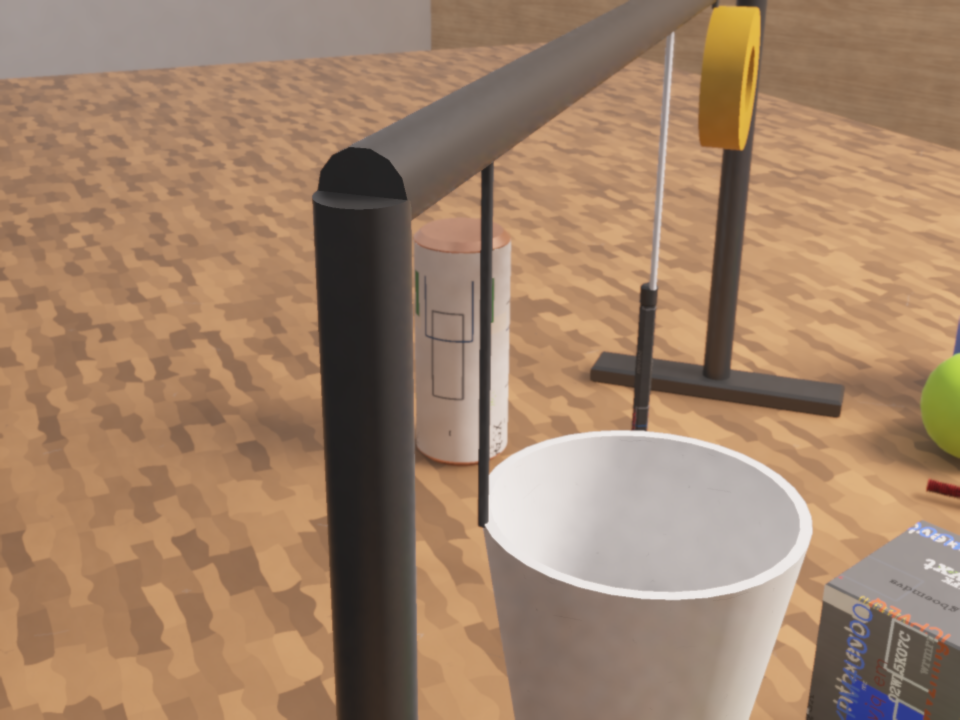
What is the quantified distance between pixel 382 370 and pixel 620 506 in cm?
16.9

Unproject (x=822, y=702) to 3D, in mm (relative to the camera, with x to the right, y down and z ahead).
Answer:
(122, 122, 432)

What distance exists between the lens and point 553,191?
1.231m

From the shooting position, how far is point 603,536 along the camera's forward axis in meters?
0.376

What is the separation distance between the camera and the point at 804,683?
20.43 inches

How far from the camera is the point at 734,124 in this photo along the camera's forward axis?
1.841 feet

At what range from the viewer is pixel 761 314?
3.017 feet

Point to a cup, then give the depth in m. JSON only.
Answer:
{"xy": [647, 543], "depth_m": 0.376}

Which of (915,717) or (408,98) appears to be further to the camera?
(408,98)

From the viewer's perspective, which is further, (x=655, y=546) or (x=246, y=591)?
(x=246, y=591)

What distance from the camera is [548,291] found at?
37.85 inches

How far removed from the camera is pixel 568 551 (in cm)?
37.3

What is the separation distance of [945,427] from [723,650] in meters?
0.433

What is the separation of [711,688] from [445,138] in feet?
0.529

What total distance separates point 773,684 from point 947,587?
0.125 m

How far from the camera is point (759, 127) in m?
1.512

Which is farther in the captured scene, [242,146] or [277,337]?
[242,146]

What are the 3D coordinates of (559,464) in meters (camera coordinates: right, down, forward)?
(0.024, 0.031, 0.365)
